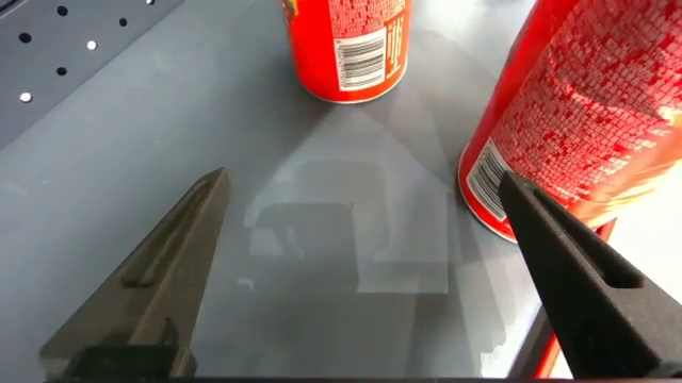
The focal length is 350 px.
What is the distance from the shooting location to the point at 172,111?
0.212 metres

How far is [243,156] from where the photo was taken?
7.56 inches

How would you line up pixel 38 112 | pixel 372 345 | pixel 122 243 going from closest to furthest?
pixel 372 345 < pixel 122 243 < pixel 38 112

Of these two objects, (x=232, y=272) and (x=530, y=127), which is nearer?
(x=530, y=127)

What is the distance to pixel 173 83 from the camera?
223 millimetres

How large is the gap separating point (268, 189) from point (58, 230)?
0.115 m

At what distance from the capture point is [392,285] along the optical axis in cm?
15.4

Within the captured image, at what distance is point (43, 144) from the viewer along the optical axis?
0.212 meters

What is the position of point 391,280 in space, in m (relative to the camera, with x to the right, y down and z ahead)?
(0.022, 0.037, 0.155)

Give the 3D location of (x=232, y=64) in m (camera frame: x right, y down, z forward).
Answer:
(-0.070, -0.087, 0.224)

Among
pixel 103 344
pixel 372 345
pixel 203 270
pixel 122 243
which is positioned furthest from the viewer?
pixel 122 243

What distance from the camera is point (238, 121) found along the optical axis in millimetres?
203

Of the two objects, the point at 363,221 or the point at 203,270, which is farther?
the point at 363,221

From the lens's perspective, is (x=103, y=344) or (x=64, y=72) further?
(x=64, y=72)

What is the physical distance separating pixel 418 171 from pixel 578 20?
3.88 inches

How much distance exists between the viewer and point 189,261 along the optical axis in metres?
0.090

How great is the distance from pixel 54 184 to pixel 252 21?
16.0cm

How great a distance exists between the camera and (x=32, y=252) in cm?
18.0

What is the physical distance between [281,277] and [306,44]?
0.113 metres

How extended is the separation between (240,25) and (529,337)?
0.250 meters

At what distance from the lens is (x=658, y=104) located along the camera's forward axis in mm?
82

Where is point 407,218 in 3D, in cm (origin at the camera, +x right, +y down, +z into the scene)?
(3.2, 1.0, 16.7)

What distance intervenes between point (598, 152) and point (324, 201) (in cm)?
11.3
